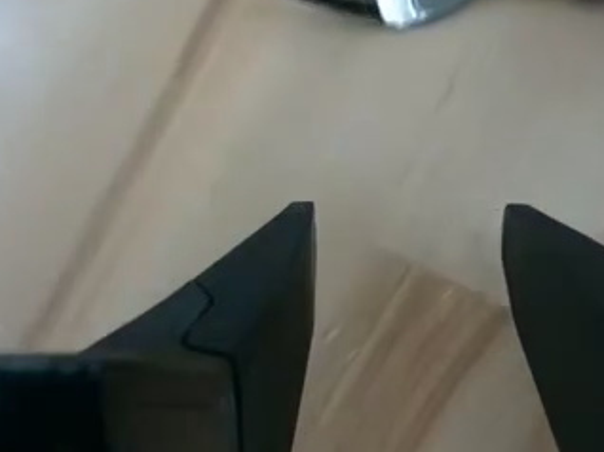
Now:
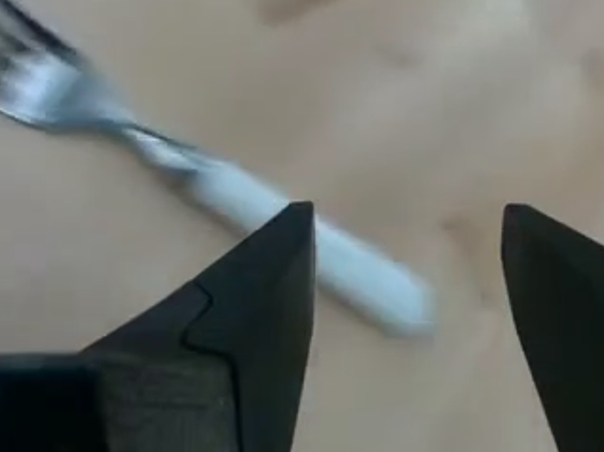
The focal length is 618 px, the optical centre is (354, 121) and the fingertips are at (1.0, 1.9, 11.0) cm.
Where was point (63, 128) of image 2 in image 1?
[447, 9]
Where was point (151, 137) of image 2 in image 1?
out of view
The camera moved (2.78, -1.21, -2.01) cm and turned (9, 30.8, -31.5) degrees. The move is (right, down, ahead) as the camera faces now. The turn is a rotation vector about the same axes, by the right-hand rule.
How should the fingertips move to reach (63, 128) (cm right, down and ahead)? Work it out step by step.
In image 1: (447, 9)
Lens distortion: small
Corrected for the turn = (447, 9) rotated by (-9, -30.8, 31.5) degrees = (141, 75)
Disparity in x = 141 - 63 = 78 px
Pixels from centre = 141 - 354 = -213 px
Depth = (focal length * move right - pixels from centre * move ahead) / disparity = (618 * 2.78 - (-213) * (-2.01)) / 78 = (1718.04 - 428.13) / 78 = 1289.91 / 78 = 16.5 cm
Right of the camera = (x - centre x) * depth / focal length = (63 - 354) * 16.5 / 618 = -7.8 cm
Down from the camera = (y - centre y) * depth / focal length = (128 - 121) * 16.5 / 618 = 0.2 cm
Offset = (right, down, depth) - fingertips = (-7.8, 0.2, 16.5) - (1.0, 1.9, 11.0) = (-8.8, -1.7, 5.5) cm
Is that point where the fingertips would close? no
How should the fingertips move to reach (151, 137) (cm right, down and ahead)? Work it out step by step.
In image 1: out of view, so can't triangulate
Depth by eye: about 17.0 cm
Right of the camera = (x - centre x) * depth / focal length = (151 - 354) * 17.0 / 618 = -5.6 cm
Down from the camera = (y - centre y) * depth / focal length = (137 - 121) * 17.0 / 618 = 0.4 cm
Offset = (right, down, depth) - fingertips = (-5.6, 0.4, 17.0) - (1.0, 1.9, 11.0) = (-6.6, -1.5, 6.0) cm
Is that point where the fingertips would close? no
